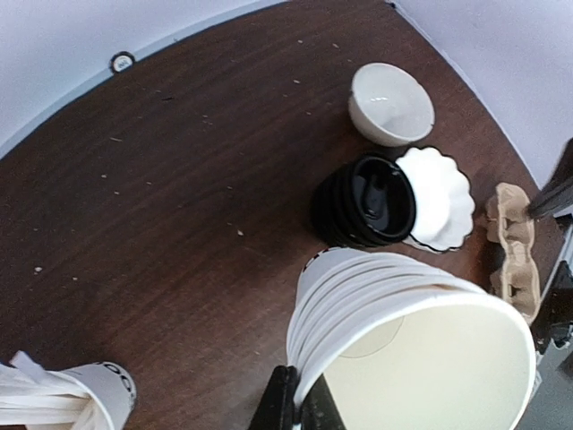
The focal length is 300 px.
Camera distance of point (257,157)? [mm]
350
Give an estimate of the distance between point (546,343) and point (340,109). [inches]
21.9
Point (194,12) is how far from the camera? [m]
0.371
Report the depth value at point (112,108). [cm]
32.2
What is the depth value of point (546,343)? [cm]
39.5
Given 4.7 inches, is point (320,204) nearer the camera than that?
nope
